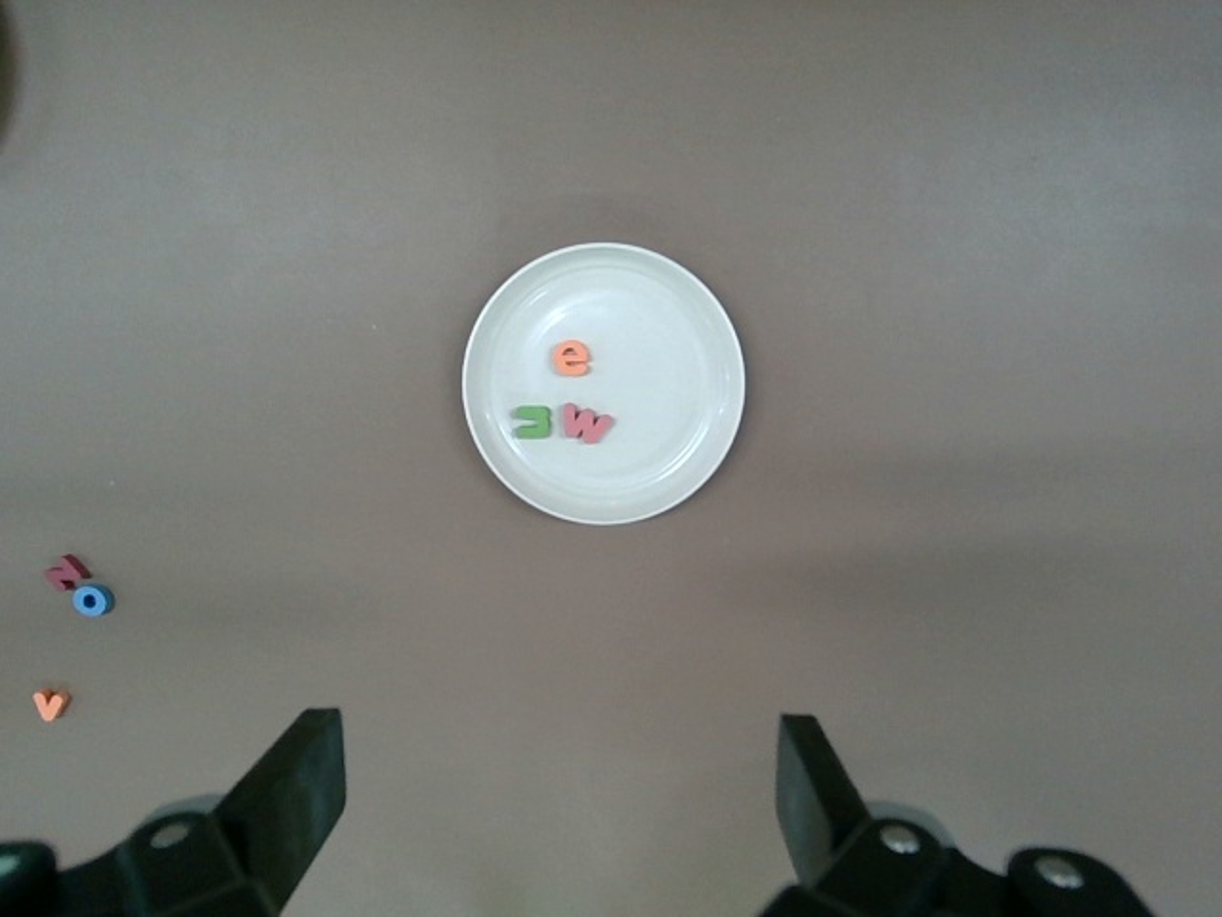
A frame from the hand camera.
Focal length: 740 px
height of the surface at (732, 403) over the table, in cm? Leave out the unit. 2.0
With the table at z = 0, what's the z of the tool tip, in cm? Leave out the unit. 39.6
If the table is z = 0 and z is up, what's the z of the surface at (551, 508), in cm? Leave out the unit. 1.8
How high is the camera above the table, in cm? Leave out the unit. 54.4
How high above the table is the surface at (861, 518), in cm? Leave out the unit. 0.0
